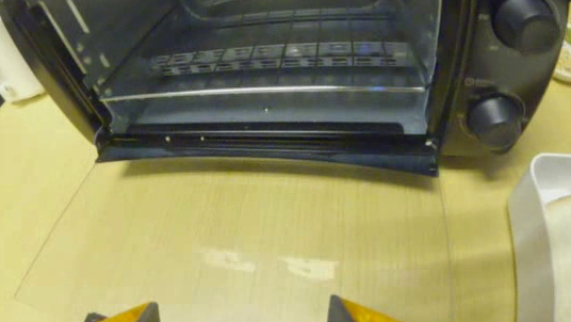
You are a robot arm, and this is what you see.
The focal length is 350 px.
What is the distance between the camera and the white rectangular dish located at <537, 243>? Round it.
Roughly 6 inches from the viewpoint.
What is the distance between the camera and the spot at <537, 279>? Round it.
Roughly 6 inches from the viewpoint.
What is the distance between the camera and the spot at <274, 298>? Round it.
Roughly 8 inches from the viewpoint.
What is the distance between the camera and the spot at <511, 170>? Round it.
Roughly 9 inches from the viewpoint.
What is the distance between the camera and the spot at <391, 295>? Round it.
Roughly 8 inches from the viewpoint.
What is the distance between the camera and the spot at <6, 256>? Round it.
Roughly 10 inches from the viewpoint.
